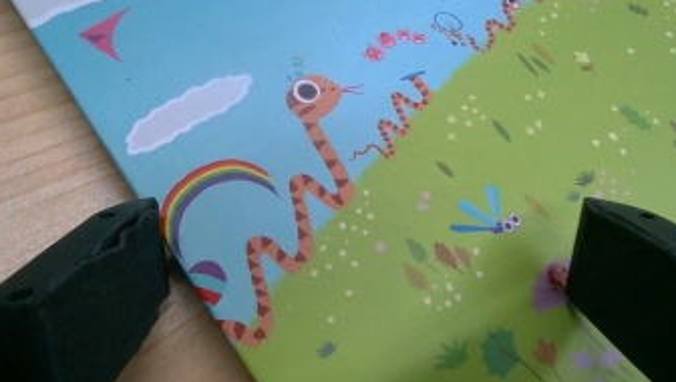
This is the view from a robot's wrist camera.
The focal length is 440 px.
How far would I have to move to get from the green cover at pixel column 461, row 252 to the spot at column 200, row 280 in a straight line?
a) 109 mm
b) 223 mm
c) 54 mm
c
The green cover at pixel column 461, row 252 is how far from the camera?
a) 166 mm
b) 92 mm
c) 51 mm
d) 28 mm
b
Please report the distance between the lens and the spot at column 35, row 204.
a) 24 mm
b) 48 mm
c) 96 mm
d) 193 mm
c
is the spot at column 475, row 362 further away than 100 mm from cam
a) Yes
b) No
b
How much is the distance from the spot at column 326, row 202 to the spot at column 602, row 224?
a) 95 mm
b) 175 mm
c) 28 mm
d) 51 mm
d
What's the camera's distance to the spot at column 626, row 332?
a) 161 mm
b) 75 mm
b
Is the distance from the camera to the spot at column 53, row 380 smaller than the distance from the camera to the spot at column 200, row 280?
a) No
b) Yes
b
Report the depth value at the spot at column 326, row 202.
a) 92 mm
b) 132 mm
a
